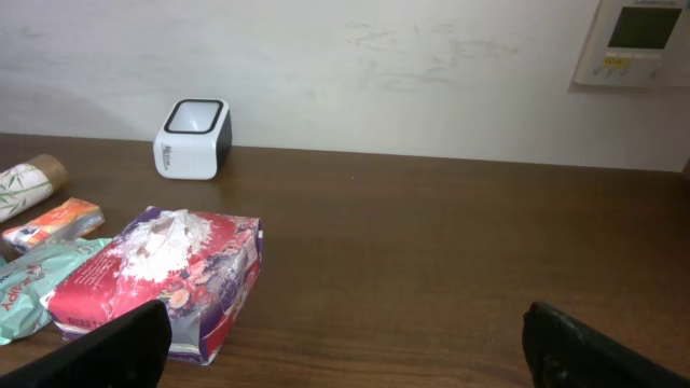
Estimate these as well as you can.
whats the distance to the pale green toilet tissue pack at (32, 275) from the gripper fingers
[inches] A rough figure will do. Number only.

13

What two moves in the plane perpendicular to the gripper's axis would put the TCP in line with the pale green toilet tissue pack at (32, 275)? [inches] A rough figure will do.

left 10 / down 4

